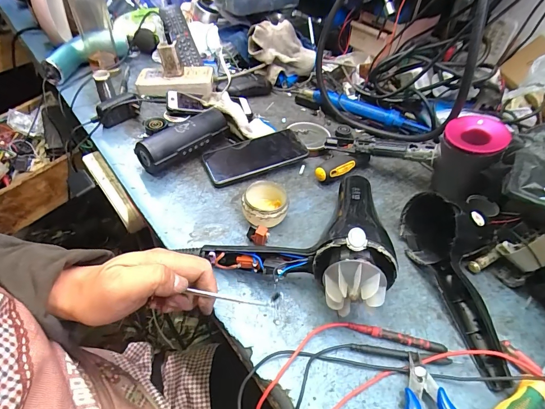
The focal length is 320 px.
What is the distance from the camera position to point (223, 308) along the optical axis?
35.7 cm

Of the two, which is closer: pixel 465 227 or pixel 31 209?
pixel 465 227

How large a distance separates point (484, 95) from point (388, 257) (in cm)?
40.6

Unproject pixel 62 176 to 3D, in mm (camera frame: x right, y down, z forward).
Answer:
(-449, -60, 682)

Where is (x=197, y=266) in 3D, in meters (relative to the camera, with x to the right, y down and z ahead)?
(-0.073, 0.060, 0.314)

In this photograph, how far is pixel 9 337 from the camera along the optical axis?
0.226 m

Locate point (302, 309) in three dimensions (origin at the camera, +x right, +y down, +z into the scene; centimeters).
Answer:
(3.4, 11.7, 36.4)

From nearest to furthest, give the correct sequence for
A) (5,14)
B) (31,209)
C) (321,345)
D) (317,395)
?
(317,395) < (321,345) < (31,209) < (5,14)

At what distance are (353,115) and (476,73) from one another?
213 millimetres

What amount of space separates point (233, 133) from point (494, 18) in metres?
0.510

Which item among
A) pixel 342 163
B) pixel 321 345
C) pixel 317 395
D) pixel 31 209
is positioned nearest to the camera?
pixel 317 395

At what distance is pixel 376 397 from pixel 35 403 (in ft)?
0.911

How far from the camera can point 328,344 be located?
1.110 feet

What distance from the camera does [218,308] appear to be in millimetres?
356

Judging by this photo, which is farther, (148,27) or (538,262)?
(148,27)

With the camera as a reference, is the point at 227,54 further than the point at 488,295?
Yes

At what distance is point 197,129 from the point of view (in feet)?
1.735

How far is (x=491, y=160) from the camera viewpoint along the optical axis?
43.1 centimetres

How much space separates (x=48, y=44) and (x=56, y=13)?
145 mm

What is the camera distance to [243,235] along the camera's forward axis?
0.430 m

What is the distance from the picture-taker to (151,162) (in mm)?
480

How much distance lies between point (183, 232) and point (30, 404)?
23.9 cm

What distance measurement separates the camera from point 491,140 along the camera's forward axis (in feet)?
1.432
